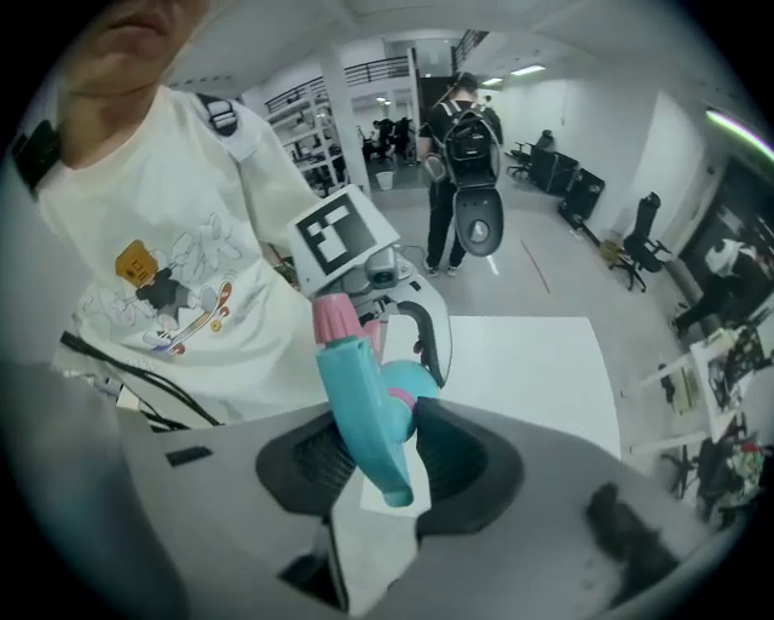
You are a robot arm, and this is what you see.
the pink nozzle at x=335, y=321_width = 16 millimeters.
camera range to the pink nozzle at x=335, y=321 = 61 millimeters.
